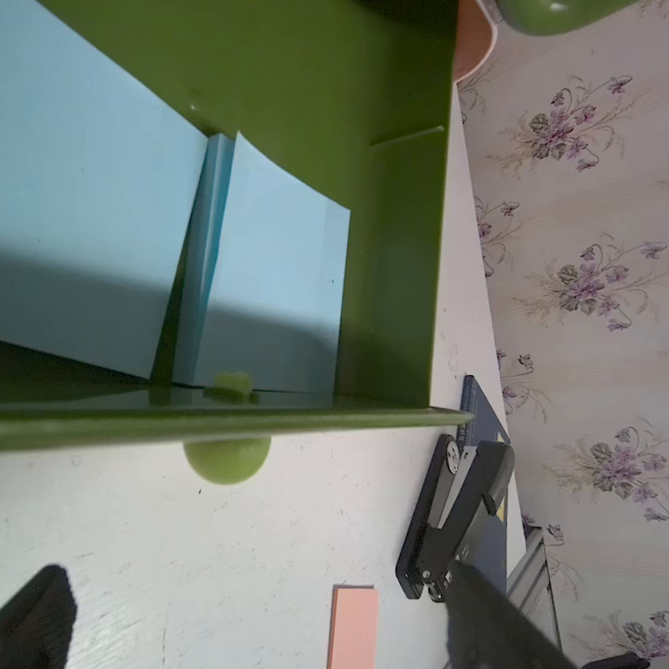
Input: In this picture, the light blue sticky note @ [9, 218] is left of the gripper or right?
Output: left
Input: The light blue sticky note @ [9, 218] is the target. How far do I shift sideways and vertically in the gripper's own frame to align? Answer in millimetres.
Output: left 65 millimetres, then up 62 millimetres
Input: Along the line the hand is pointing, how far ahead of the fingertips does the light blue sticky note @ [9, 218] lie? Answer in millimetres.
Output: approximately 49 millimetres
